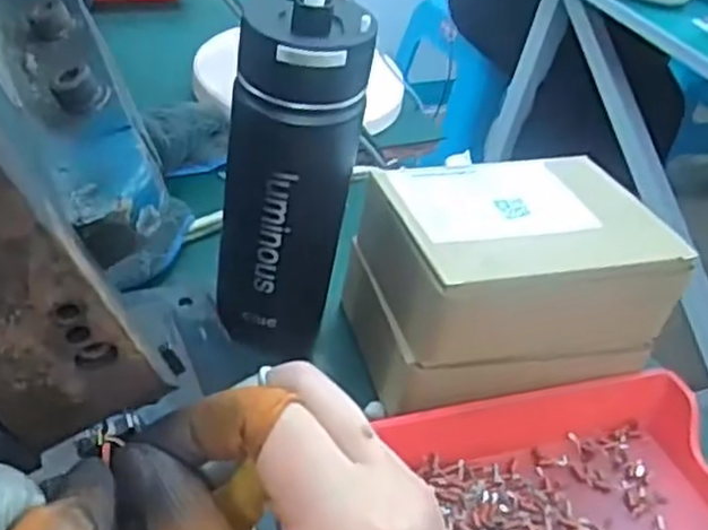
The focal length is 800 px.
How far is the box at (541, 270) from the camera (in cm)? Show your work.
Edges: (344, 283), (688, 283)
Actual span ≈ 20.9 cm
Apparent span = 688 - 344 = 344 px
Depth = focal length × actual span / apparent span = 800 × 20.9 / 344 = 48.6 cm
